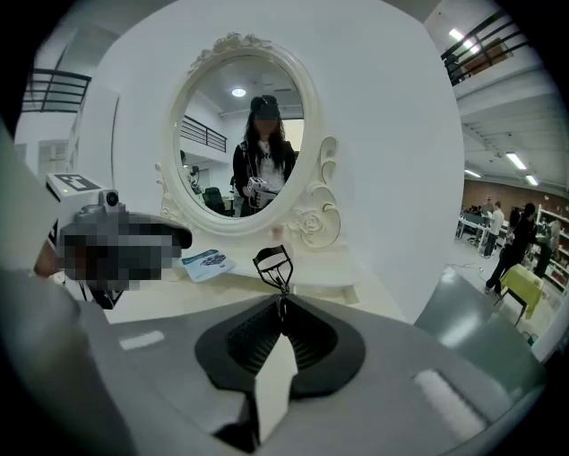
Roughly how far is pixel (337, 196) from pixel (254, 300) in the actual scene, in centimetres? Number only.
33.0
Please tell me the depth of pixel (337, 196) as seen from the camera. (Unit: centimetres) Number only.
34.4
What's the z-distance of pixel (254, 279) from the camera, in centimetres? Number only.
41.1
